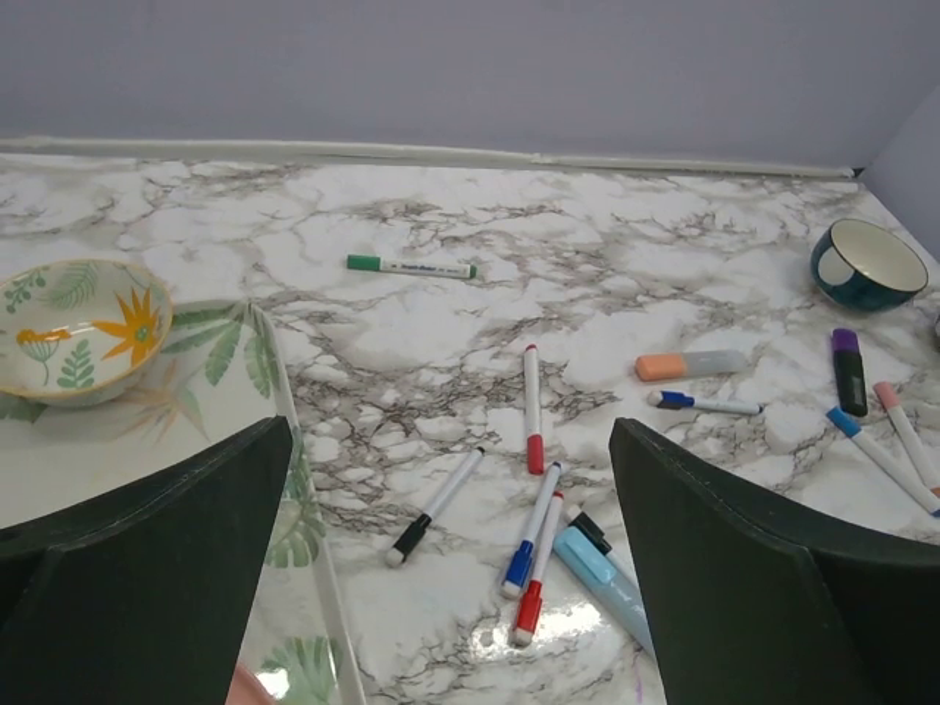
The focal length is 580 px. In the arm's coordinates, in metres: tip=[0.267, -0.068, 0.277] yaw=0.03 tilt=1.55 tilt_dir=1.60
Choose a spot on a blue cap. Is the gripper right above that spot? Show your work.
Blue cap: pixel (520, 564)
Spot straight below the gripper: (380, 653)
Offset right in the picture ≈ 0.088 m
Offset up in the picture ≈ 0.056 m
Picture right, in the arm's axes = (cos(yaw), sin(yaw)) = (cos(0.03), sin(0.03)) = (1.000, 0.030)
Picture up, in the arm's axes = (-sin(yaw), cos(yaw)) = (-0.030, 1.000)
Move = offset right * picture right + offset up * picture up = 0.088 * (1.000, 0.030) + 0.056 * (-0.030, 1.000) = (0.086, 0.059) m
Target = tip + move = (0.267, -0.068) + (0.086, 0.059) = (0.353, -0.009) m
Distance to move = sqrt(0.086^2 + 0.059^2) = 0.104 m
Lined up (within 0.02 m)? 0.104 >= 0.02, so no
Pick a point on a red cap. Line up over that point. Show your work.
Red cap: pixel (530, 605)
Spot straight below the gripper: (380, 653)
Offset right in the picture ≈ 0.094 m
Offset up in the picture ≈ 0.030 m
Picture right, in the arm's axes = (cos(yaw), sin(yaw)) = (cos(0.03), sin(0.03)) = (1.000, 0.030)
Picture up, in the arm's axes = (-sin(yaw), cos(yaw)) = (-0.030, 1.000)
Move = offset right * picture right + offset up * picture up = 0.094 * (1.000, 0.030) + 0.030 * (-0.030, 1.000) = (0.093, 0.033) m
Target = tip + move = (0.267, -0.068) + (0.093, 0.033) = (0.360, -0.035) m
Distance to move = sqrt(0.093^2 + 0.033^2) = 0.099 m
Lined up to begin with (within 0.02 m)? 0.099 >= 0.02, so no
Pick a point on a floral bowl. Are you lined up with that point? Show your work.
Floral bowl: pixel (82, 322)
Spot straight below the gripper: (380, 653)
Offset right in the picture ≈ -0.246 m
Offset up in the picture ≈ 0.209 m
Picture right, in the arm's axes = (cos(yaw), sin(yaw)) = (cos(0.03), sin(0.03)) = (1.000, 0.030)
Picture up, in the arm's axes = (-sin(yaw), cos(yaw)) = (-0.030, 1.000)
Move = offset right * picture right + offset up * picture up = -0.246 * (1.000, 0.030) + 0.209 * (-0.030, 1.000) = (-0.252, 0.202) m
Target = tip + move = (0.267, -0.068) + (-0.252, 0.202) = (0.015, 0.134) m
Distance to move = sqrt((-0.252)^2 + 0.202^2) = 0.323 m
Lined up (within 0.02 m)? 0.323 >= 0.02, so no
